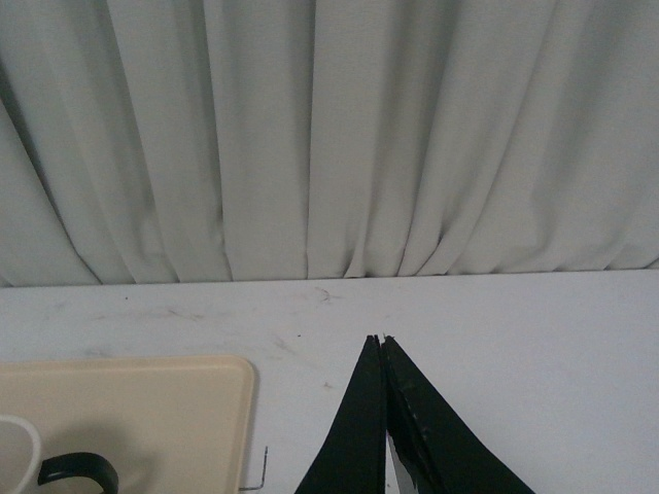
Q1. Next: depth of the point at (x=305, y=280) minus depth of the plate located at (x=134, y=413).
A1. 18.0cm

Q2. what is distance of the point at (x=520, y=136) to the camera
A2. 44.0cm

